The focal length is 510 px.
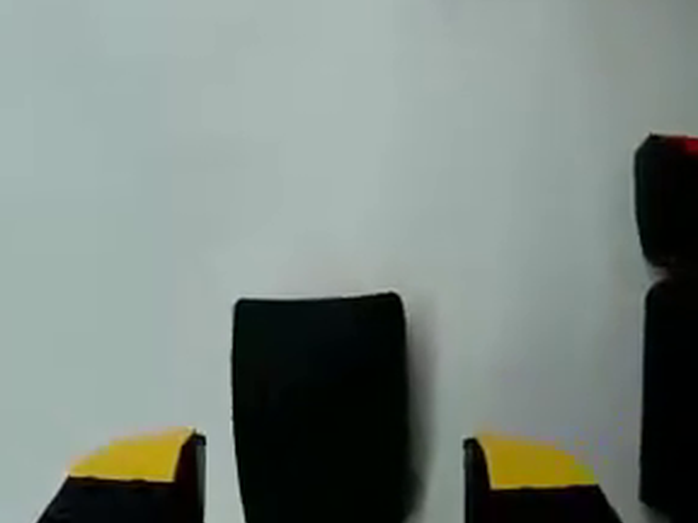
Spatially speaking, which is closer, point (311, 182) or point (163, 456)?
point (163, 456)

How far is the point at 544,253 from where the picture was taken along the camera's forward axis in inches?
6.85

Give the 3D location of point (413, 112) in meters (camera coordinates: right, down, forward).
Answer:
(0.026, -0.059, 0.199)

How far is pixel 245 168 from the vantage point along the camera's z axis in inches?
7.89

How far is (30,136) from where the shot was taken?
225 millimetres

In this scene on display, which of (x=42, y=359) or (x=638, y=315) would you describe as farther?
(x=42, y=359)

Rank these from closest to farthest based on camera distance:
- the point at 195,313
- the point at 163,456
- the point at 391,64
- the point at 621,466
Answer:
the point at 163,456
the point at 621,466
the point at 195,313
the point at 391,64

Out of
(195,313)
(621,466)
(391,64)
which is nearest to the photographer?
(621,466)

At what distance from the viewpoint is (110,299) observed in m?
0.19

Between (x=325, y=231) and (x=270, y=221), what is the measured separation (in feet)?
0.07

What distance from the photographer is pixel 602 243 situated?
0.17m

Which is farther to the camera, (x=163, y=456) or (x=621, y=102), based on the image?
(x=621, y=102)

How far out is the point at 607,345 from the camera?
16.0cm

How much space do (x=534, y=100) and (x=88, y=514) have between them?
0.667ft

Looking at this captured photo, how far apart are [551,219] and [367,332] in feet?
0.28

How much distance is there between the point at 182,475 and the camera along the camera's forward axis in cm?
8.8

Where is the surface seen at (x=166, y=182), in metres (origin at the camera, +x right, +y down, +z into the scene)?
(-0.077, -0.032, 0.204)

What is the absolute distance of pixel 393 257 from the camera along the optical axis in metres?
0.18

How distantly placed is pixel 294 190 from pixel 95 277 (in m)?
0.09

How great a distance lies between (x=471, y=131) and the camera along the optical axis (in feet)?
0.64

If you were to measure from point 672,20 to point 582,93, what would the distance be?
8.1 centimetres

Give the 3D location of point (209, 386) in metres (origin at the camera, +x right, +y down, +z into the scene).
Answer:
(-0.048, 0.045, 0.174)

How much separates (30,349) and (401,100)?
189 mm
